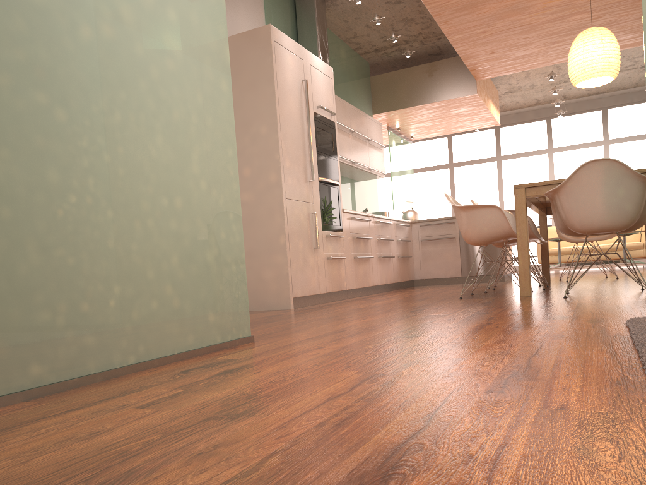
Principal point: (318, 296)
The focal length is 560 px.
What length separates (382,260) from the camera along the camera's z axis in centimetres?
651

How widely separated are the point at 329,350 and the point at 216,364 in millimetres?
408

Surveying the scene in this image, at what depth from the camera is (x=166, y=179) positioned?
200cm

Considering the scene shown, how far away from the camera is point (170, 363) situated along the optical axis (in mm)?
1959

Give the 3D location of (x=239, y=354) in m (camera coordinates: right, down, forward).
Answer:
(-0.29, 0.21, 2.06)

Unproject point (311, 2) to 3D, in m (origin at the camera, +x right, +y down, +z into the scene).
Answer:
(-0.08, -3.27, 6.19)

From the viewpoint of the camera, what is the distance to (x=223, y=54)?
2.35m

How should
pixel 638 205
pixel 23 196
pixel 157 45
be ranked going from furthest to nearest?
1. pixel 638 205
2. pixel 157 45
3. pixel 23 196

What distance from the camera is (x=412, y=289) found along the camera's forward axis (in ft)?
22.1

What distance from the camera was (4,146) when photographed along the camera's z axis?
145cm

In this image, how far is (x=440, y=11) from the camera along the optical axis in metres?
5.56

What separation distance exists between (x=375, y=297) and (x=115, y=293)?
3.87 metres

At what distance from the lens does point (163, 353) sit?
6.38ft

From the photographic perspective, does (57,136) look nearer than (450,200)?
Yes

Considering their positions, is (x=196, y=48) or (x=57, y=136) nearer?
(x=57, y=136)

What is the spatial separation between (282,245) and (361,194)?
3.69m

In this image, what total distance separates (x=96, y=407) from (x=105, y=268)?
21.7 inches

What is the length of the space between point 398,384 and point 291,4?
6.08 meters

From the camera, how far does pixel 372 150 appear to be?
7303 millimetres

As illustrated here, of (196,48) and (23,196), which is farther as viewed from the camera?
(196,48)

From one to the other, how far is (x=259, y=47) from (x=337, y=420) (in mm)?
4119

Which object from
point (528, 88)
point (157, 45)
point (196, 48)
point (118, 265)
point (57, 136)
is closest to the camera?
point (57, 136)

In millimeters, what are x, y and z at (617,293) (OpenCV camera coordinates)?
(2016, -22, 3755)
